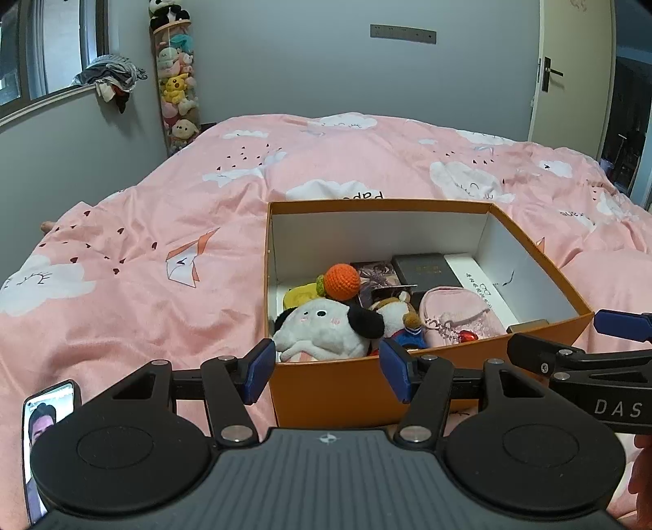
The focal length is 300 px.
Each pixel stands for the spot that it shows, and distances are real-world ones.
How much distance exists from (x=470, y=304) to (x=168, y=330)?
31.3 centimetres

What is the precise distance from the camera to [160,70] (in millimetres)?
1434

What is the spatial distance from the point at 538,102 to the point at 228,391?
2.29 metres

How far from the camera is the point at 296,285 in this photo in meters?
0.38

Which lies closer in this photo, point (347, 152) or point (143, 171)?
point (347, 152)

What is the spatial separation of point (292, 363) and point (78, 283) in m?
0.27

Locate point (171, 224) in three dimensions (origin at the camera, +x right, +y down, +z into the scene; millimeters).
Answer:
(-268, -79, 467)

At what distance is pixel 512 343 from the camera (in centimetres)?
17.6

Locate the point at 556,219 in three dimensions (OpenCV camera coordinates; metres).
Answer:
(0.396, -0.088, 0.410)

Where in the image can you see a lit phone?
(45, 416)

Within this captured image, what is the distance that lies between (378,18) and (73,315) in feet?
6.58

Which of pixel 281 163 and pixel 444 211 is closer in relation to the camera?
pixel 444 211

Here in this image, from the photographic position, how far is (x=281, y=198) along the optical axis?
50.8cm

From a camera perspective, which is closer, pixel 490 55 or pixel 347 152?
pixel 347 152

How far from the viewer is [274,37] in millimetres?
1453

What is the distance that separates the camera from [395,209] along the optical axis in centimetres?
35.2

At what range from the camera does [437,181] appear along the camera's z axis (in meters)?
0.58

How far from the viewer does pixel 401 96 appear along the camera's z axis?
5.367ft
